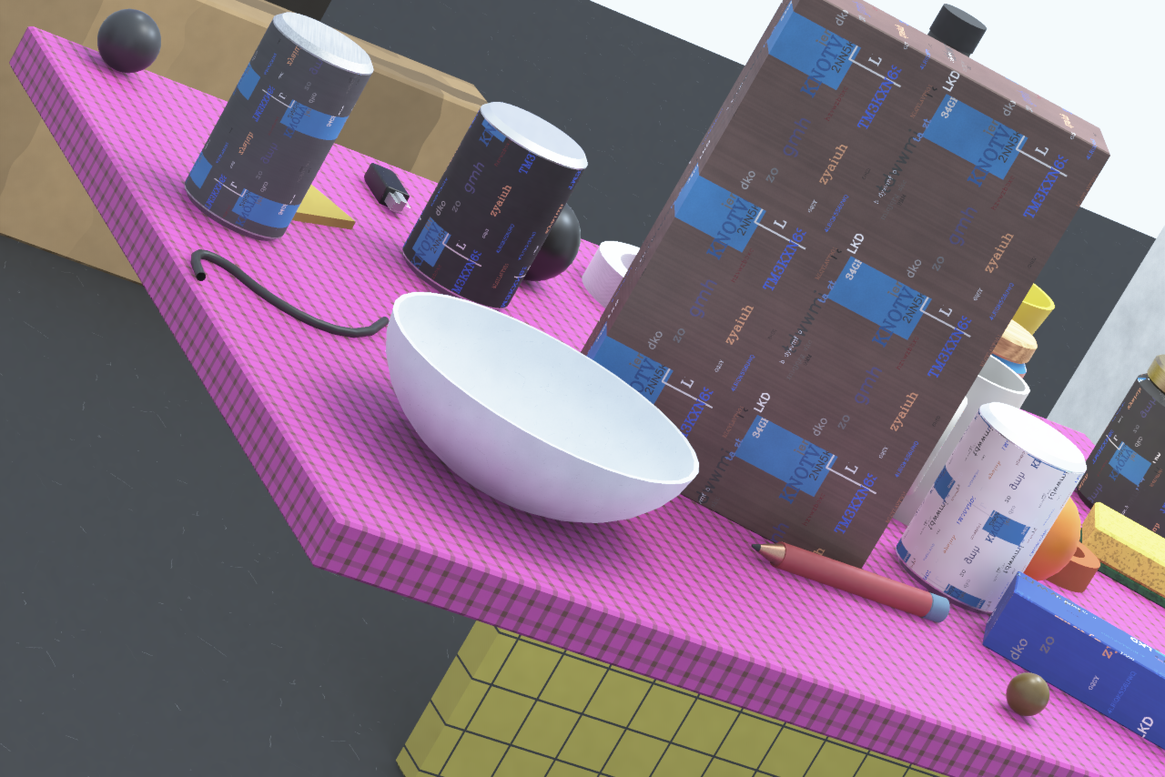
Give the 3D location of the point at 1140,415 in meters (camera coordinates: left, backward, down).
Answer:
(-0.376, -3.132, 0.018)

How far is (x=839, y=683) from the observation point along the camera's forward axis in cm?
255.2

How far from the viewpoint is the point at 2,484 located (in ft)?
15.253

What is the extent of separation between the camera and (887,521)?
2715 mm

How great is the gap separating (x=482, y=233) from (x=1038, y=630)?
0.411m

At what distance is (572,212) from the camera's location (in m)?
2.930

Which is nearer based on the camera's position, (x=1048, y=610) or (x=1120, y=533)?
(x=1048, y=610)

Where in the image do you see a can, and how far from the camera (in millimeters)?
(494, 206), 2805 millimeters

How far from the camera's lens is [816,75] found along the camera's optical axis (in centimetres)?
263.3

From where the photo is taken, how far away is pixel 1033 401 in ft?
23.372

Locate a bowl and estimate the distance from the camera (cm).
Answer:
(538,403), 263.9 cm

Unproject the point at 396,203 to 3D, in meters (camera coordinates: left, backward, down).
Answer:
(0.117, -2.917, -0.116)

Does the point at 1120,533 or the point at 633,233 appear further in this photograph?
the point at 633,233

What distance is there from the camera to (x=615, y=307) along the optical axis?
2700mm

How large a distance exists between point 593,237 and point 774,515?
3.959 m

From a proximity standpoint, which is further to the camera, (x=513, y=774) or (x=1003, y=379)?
(x=513, y=774)

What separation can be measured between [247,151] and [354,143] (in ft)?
8.968

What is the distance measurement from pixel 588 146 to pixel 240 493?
7.301ft

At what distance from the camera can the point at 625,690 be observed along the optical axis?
452.5 cm
